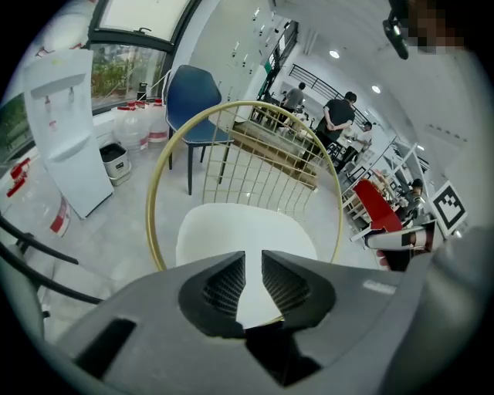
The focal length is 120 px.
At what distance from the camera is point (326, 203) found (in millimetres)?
1824

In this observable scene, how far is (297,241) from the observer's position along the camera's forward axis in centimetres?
36.3

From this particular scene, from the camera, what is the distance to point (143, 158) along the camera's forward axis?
78.8 cm

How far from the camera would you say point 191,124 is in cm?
16.1

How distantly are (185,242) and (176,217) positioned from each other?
1.989 ft

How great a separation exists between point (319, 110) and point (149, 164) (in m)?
7.393

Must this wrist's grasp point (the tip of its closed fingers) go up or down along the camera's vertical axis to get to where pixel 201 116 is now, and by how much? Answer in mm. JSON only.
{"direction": "up", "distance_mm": 190}

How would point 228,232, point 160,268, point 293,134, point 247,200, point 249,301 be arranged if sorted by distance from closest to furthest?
point 160,268 → point 249,301 → point 228,232 → point 247,200 → point 293,134

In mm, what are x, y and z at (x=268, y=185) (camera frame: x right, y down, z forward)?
(242, -122, 1402)

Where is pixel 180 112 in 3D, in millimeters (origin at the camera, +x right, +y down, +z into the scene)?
(-498, -599, 668)

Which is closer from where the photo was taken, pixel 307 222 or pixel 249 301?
pixel 249 301

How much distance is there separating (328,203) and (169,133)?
2405mm

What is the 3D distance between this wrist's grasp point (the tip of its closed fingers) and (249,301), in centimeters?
17.0

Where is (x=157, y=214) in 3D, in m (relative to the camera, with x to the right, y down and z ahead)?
(-0.586, 0.125, 0.633)

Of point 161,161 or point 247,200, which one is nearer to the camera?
point 161,161

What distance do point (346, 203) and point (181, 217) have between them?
2615mm

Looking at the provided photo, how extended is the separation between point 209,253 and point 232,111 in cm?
189.0

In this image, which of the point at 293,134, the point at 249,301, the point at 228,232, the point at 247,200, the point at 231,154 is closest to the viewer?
the point at 249,301

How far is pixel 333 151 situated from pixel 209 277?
478.3cm

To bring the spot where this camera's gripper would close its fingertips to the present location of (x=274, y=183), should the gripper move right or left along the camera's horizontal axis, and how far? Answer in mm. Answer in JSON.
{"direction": "right", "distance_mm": 317}

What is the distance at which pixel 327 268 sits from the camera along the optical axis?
60 millimetres

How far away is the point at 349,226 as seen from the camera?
1685 millimetres

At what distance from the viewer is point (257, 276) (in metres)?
0.230

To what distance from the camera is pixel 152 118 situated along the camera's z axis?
672 mm

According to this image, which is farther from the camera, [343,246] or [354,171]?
[354,171]

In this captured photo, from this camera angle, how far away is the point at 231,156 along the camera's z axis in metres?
1.492

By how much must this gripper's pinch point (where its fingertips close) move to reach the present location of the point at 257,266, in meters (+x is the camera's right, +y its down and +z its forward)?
(0.012, 0.115, 0.140)
